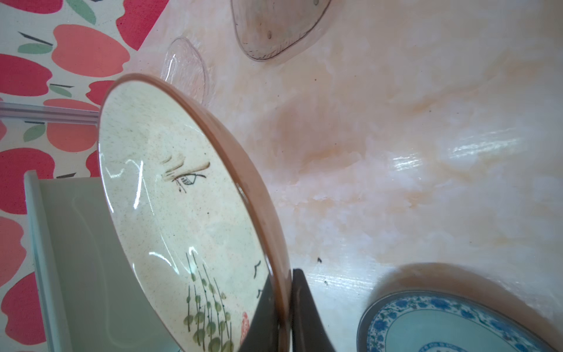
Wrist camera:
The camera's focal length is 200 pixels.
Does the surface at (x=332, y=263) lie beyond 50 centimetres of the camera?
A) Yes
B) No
B
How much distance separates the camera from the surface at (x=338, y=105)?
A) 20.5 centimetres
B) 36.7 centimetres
A
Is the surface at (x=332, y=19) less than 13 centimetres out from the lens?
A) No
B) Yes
A
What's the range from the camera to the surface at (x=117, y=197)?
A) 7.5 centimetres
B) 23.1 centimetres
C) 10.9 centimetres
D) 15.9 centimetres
D
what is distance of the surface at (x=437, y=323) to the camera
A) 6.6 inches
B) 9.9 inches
A
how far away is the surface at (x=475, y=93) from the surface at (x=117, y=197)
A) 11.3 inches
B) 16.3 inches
A
